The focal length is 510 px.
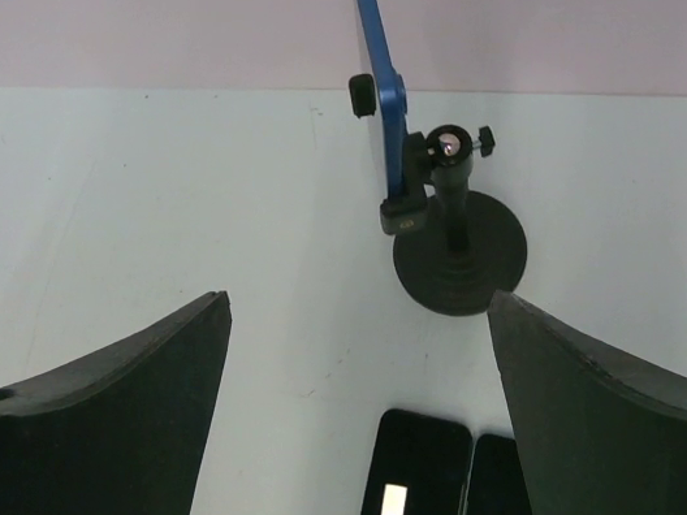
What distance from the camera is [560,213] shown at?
42.7cm

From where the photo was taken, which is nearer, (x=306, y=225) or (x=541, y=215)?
(x=541, y=215)

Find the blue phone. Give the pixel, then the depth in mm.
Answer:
(379,73), 185 mm

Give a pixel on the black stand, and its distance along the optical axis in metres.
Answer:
[461,255], 0.417 metres

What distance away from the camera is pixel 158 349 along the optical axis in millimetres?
101

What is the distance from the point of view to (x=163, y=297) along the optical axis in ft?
1.62

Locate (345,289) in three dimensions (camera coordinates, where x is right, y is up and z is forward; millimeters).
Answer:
(2, -28, 451)

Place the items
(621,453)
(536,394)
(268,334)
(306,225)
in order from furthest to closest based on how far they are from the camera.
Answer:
1. (306,225)
2. (268,334)
3. (536,394)
4. (621,453)

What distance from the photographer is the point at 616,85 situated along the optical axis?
0.44m

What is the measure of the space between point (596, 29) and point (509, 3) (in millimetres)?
75

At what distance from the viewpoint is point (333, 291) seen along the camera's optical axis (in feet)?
1.48

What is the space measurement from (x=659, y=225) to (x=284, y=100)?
1.245 ft

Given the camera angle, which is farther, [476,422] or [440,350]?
[440,350]

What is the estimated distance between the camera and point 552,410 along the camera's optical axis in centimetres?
10.0

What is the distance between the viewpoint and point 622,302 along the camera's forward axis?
0.39m

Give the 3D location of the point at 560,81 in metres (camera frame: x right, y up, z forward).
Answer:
(0.199, 0.162, 0.453)

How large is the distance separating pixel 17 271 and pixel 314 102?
36.2 centimetres

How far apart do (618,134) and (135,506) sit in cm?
47.4

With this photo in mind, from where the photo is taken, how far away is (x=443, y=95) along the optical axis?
19.63 inches
